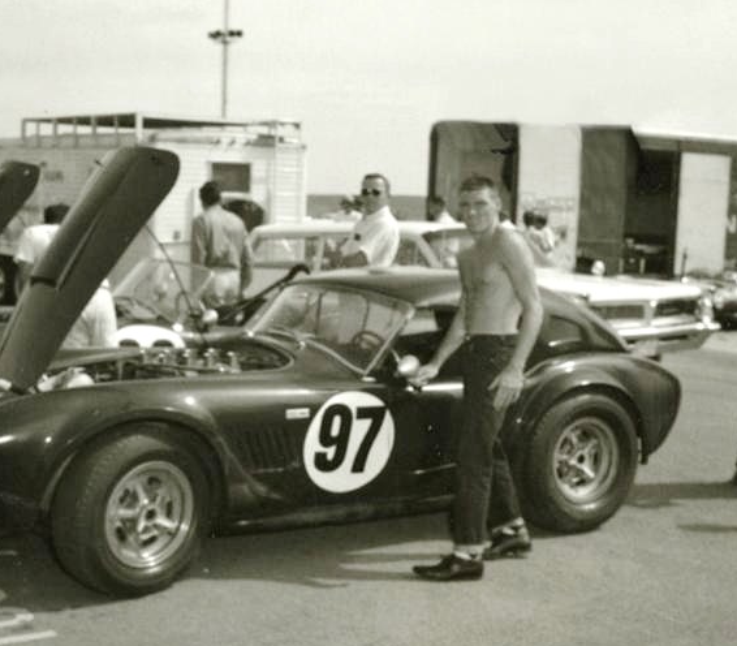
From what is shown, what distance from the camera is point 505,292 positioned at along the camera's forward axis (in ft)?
18.7

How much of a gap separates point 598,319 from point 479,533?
1737 millimetres

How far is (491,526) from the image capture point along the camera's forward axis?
6051mm

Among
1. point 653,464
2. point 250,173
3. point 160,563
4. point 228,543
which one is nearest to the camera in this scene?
point 160,563

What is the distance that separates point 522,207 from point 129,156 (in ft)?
46.5

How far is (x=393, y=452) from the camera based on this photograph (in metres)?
5.88

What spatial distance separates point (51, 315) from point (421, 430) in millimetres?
1763

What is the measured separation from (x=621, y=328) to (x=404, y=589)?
7.04 meters

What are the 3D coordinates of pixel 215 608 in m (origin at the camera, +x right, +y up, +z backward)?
(-0.62, -1.16, -5.18)

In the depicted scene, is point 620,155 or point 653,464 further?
point 620,155

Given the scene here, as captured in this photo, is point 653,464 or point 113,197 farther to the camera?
point 653,464

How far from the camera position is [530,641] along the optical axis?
15.9 feet

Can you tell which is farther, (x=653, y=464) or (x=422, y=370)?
(x=653, y=464)

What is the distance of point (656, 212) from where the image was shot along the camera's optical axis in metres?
22.4

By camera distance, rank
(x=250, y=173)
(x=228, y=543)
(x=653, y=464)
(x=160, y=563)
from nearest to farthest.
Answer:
(x=160, y=563)
(x=228, y=543)
(x=653, y=464)
(x=250, y=173)

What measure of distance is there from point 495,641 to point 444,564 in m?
0.84

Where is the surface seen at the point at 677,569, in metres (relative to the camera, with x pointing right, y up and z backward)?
(1.43, -1.14, -5.92)

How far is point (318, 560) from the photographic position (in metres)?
5.96

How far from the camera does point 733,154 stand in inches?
838

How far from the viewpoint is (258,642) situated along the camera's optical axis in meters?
4.77

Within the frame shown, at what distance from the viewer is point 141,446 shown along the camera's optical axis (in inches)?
203

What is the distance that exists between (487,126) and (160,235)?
17.1 ft

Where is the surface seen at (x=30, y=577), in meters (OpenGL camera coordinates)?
(-1.48, -1.12, -5.58)
